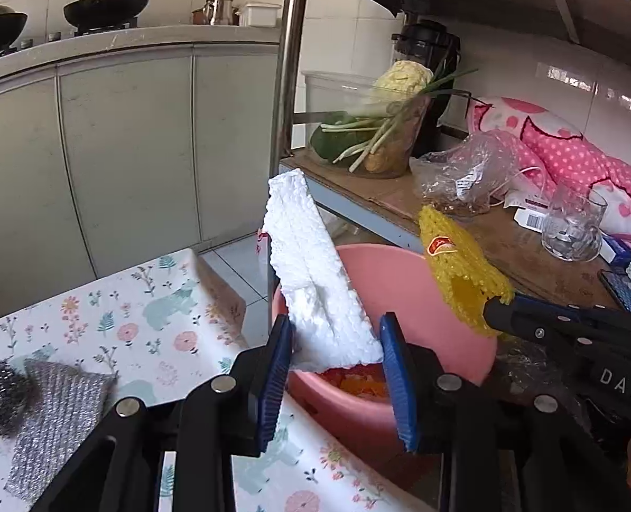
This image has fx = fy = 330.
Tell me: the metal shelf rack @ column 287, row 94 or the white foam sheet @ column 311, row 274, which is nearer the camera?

The white foam sheet.

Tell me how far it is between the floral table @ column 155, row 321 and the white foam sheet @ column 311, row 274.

About 21.4 centimetres.

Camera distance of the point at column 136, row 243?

About 92.7 centimetres.

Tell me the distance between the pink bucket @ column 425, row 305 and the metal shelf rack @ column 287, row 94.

About 40.9 centimetres.

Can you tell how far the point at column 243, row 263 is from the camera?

About 115.2 centimetres.

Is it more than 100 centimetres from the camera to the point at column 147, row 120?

No.

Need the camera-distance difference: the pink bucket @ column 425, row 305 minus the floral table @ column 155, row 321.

About 12.5 centimetres.

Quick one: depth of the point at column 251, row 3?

About 74.7 centimetres.

